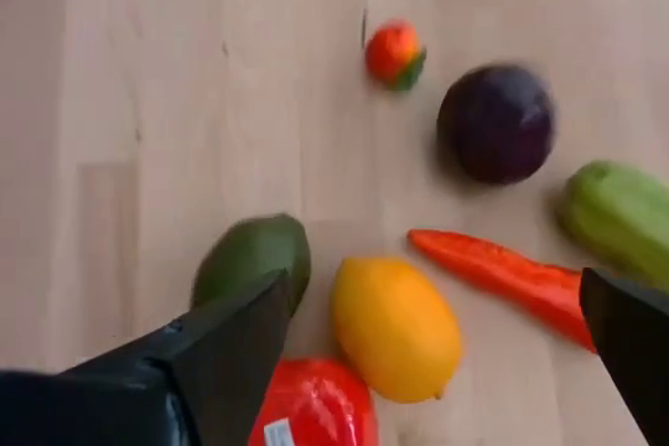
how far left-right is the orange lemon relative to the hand Left 0.3 in
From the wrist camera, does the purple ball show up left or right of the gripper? Right
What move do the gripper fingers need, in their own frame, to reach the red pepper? Left 1.6 in; down 2.9 in; forward 1.4 in
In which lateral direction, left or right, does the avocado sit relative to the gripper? Left
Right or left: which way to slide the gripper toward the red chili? Right
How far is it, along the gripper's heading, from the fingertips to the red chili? About 3.7 in
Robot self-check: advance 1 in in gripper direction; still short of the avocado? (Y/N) Y
